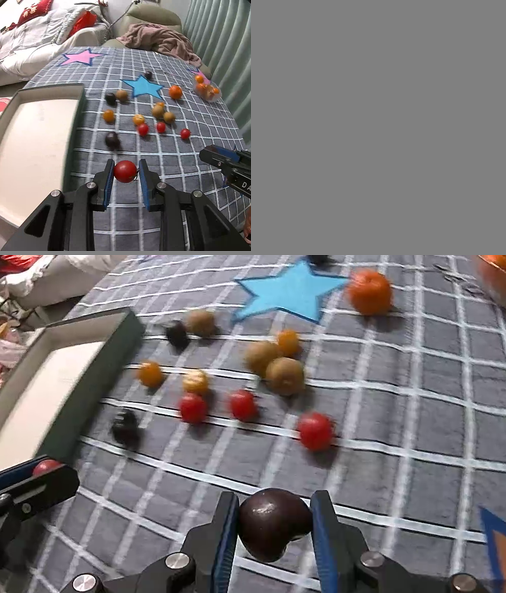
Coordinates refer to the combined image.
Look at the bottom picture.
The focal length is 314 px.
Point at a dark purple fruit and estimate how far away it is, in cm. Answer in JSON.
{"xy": [273, 524], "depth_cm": 10.6}
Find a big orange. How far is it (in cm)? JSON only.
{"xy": [369, 291], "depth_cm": 22.3}
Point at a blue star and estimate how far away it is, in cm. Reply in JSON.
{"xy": [290, 291], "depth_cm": 28.8}
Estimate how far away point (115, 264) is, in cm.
124.6
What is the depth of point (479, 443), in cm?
16.0
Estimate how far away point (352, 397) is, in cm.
20.2
